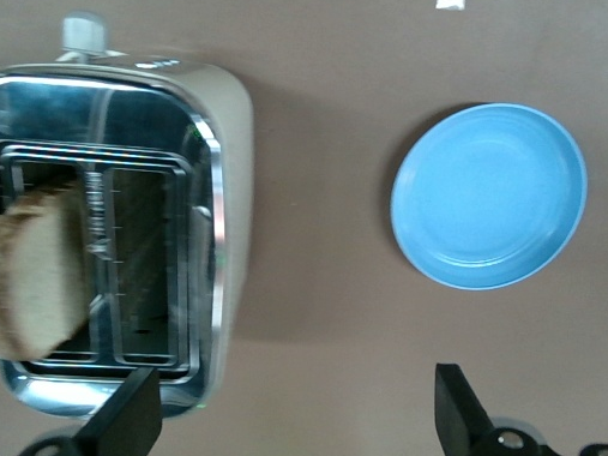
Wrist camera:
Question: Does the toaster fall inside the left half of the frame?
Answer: Yes.

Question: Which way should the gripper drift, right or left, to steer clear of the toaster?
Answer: Right.

